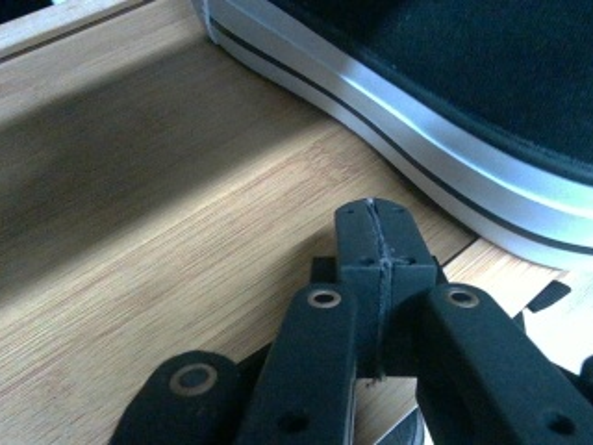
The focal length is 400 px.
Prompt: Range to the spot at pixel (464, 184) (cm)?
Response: 10.2 cm

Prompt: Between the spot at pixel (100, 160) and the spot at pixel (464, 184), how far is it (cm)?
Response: 12.1 cm

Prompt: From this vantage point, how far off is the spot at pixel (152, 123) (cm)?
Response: 15.3 cm

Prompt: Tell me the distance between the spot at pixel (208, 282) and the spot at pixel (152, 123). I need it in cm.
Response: 7.1 cm

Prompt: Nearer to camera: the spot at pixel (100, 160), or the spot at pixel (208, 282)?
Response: the spot at pixel (208, 282)

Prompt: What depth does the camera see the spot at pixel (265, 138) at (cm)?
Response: 14.3 cm

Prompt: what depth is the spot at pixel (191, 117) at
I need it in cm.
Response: 15.3 cm

